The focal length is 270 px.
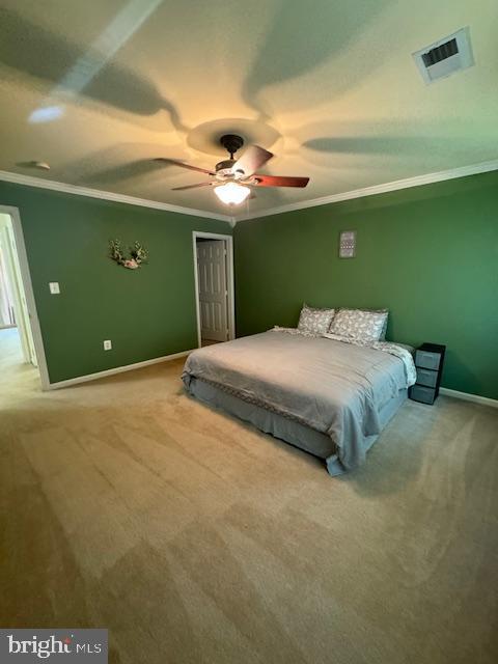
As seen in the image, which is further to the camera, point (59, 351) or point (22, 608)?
point (59, 351)

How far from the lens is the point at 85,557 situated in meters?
1.37

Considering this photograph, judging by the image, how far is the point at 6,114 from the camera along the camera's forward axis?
1700 millimetres

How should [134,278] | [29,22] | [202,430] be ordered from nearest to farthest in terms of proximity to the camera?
[29,22], [202,430], [134,278]

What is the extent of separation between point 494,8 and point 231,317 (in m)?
4.46

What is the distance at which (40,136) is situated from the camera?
6.51ft

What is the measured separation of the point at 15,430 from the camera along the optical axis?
247 centimetres

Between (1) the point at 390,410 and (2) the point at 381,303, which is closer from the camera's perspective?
(1) the point at 390,410

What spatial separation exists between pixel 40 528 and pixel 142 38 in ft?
8.32

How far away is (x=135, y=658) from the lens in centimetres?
101

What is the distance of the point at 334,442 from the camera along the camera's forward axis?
185 cm

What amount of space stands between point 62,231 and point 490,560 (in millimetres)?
4507

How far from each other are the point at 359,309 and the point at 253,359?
70.2 inches

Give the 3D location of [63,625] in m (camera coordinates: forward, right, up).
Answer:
(1.10, -0.76, -1.21)

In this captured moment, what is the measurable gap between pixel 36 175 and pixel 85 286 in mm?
1229

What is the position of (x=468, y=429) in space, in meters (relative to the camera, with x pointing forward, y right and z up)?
(2.44, 1.99, -0.88)

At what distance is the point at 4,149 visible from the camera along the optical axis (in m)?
2.18

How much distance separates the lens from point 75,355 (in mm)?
3439

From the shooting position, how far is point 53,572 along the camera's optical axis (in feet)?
4.28

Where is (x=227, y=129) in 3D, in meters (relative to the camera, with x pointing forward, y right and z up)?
(1.87, -0.15, 1.41)

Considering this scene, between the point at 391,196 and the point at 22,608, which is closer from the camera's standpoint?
the point at 22,608

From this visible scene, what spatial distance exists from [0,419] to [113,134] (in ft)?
9.17

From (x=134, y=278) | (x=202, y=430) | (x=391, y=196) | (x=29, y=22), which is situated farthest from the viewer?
(x=134, y=278)
